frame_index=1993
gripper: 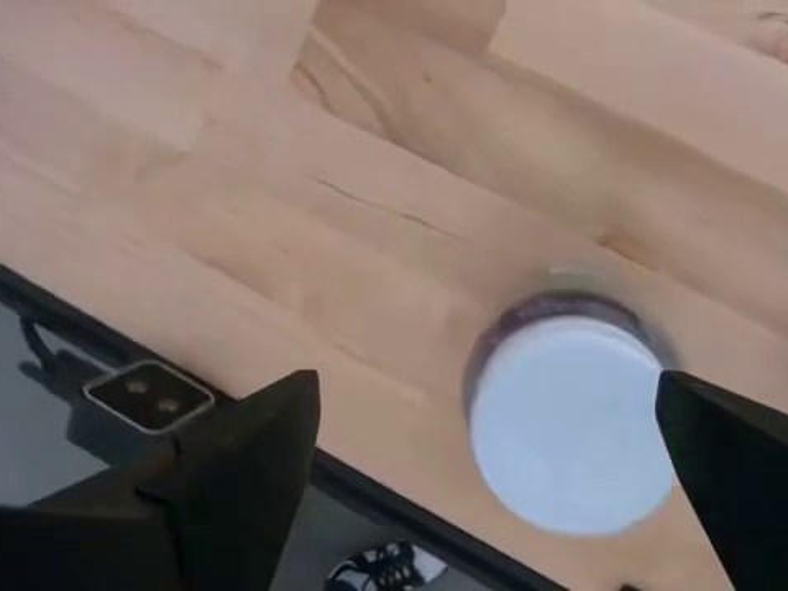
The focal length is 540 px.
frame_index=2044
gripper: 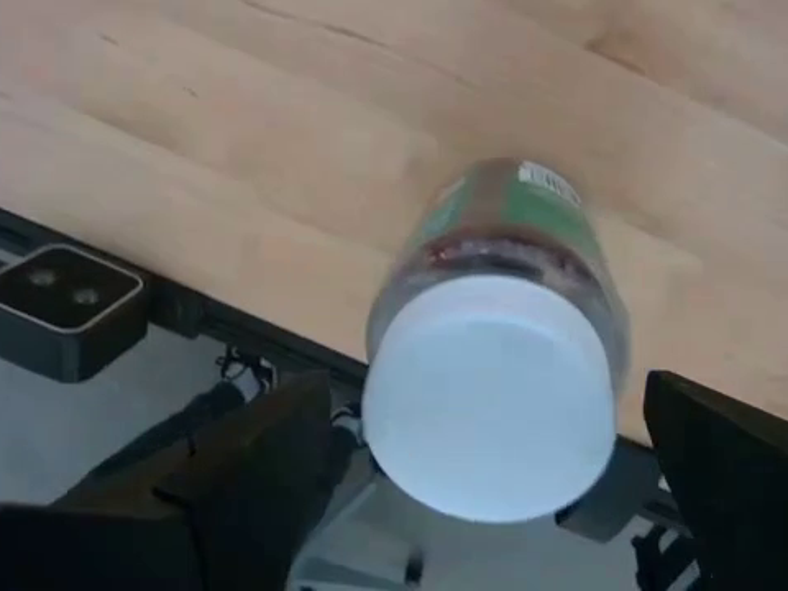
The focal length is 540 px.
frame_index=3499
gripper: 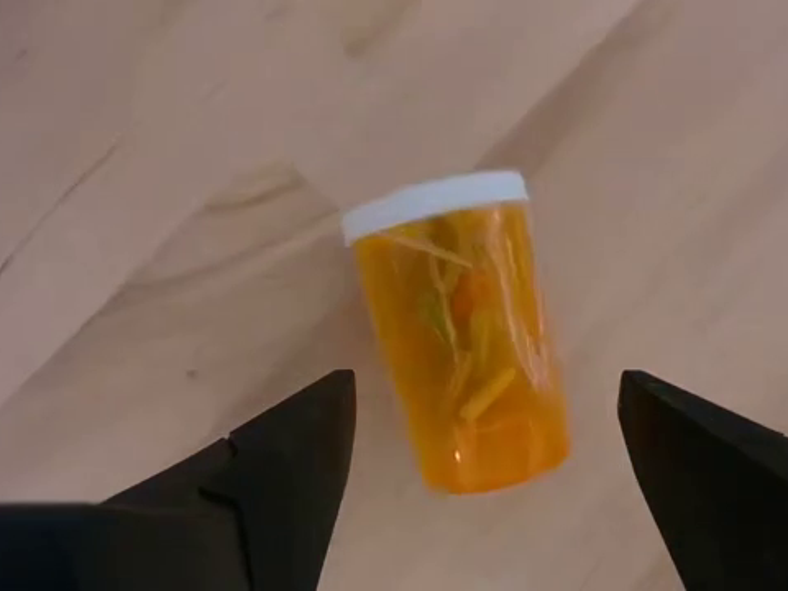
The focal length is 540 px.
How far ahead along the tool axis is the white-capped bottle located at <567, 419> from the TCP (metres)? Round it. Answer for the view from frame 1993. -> approx. 0.01 metres
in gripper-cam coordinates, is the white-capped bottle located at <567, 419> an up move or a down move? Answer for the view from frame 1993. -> down
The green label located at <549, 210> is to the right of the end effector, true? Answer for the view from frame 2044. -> yes
